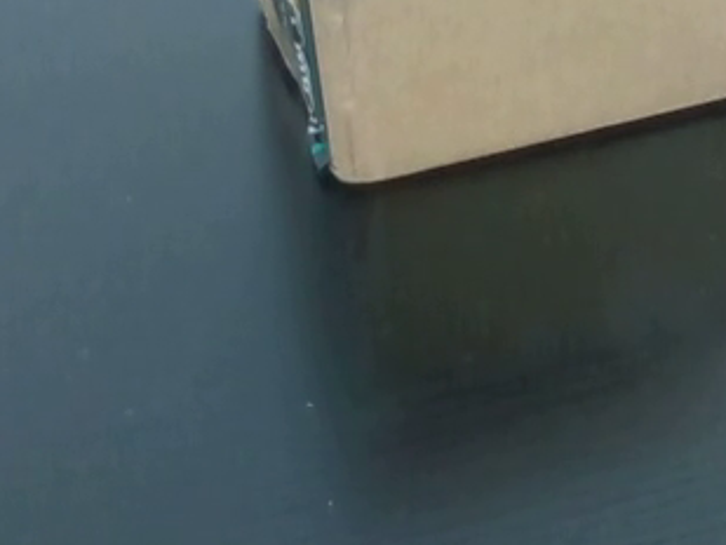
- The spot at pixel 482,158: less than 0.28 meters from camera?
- no
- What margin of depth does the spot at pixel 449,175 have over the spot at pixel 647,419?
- approximately 0.067 meters
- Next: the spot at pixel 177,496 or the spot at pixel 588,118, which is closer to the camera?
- the spot at pixel 177,496
